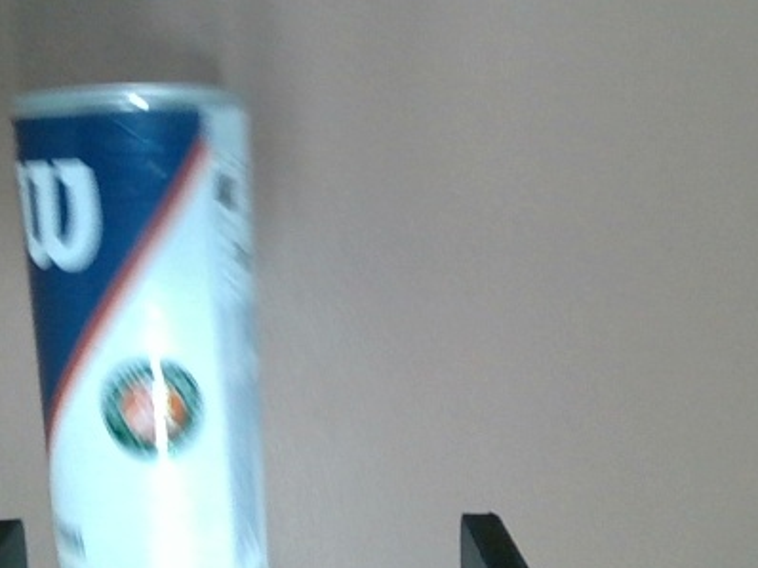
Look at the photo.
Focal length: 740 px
### Is the can at (134, 180) less than 7 in from the gripper's fingertips? Reply YES or NO.
YES

